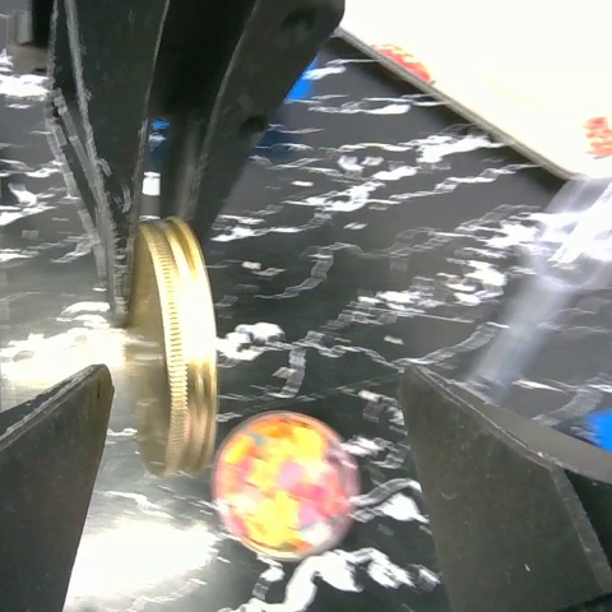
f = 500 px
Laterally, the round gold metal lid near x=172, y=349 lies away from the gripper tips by 2 cm to the left.
